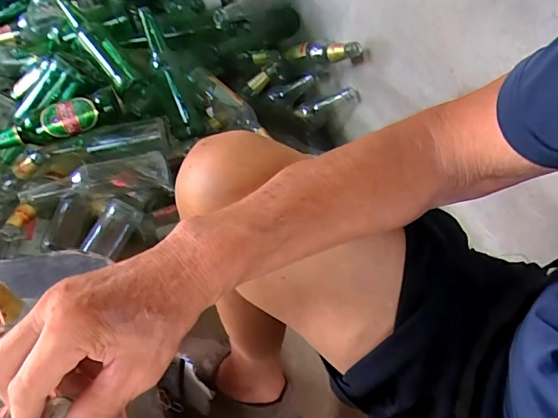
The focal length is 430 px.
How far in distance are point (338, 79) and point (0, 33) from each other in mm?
795

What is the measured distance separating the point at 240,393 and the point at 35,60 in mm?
893

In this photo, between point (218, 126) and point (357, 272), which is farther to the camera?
point (218, 126)

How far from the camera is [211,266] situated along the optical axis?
0.288 metres

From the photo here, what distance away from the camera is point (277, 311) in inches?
17.32

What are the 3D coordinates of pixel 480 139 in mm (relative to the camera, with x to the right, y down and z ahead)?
(155, -53, 339)

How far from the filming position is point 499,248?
2.397 ft

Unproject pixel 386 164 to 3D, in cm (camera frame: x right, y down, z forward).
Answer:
(8.6, -3.6, 35.3)

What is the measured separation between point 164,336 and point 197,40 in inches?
34.64

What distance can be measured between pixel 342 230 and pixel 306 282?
0.084 m

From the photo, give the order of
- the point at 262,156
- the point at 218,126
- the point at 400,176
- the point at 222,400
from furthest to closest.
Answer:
the point at 218,126, the point at 222,400, the point at 262,156, the point at 400,176

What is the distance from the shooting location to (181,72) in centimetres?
93.6

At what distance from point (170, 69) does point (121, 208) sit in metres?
0.317

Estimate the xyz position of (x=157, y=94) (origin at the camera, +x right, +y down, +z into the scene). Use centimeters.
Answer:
(-25.5, -24.0, 90.0)

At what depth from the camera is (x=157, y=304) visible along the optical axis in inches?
10.52

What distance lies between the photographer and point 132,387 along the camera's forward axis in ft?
0.860

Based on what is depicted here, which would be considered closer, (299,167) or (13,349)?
(13,349)

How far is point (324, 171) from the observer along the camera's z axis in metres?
0.347

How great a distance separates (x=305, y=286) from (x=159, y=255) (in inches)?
6.36

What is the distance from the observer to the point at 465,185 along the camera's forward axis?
1.218 feet

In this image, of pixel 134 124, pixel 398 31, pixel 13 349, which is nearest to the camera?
pixel 13 349

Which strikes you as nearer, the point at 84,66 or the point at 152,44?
the point at 152,44

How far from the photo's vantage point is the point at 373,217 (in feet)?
1.151
